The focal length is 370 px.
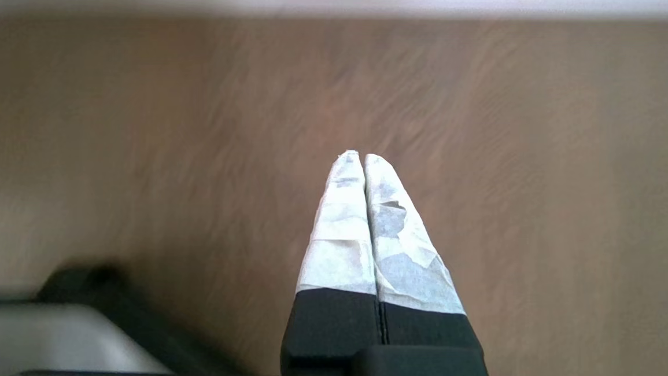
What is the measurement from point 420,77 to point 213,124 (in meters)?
0.345

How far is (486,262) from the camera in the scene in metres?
0.620

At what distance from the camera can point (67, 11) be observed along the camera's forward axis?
0.586 m

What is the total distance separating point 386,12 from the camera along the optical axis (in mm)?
603

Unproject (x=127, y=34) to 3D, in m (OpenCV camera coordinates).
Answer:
(-0.335, -0.248, 0.593)

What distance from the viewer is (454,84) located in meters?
0.612

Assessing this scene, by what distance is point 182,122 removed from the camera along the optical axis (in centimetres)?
59.7

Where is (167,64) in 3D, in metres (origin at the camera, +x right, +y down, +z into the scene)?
(-0.270, -0.200, 0.596)

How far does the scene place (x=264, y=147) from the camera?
23.73 inches

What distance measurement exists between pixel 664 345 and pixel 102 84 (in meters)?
1.036

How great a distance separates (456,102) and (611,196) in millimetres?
308

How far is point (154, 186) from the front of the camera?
1.952ft

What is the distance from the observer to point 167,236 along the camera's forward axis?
596 millimetres

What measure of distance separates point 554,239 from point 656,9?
1.344ft

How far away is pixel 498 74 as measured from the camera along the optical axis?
0.614 meters

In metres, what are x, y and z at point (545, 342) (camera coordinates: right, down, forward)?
(0.355, 0.260, 0.630)

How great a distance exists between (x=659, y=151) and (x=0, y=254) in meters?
1.096

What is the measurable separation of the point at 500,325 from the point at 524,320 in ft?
0.138
